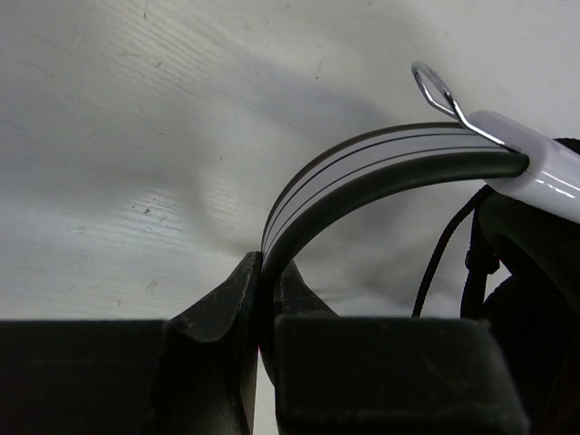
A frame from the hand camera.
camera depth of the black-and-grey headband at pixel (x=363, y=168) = 9.7 centimeters
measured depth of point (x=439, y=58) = 23.0 centimeters
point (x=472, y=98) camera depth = 25.9 centimeters
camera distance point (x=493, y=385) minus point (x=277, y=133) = -16.9 centimeters
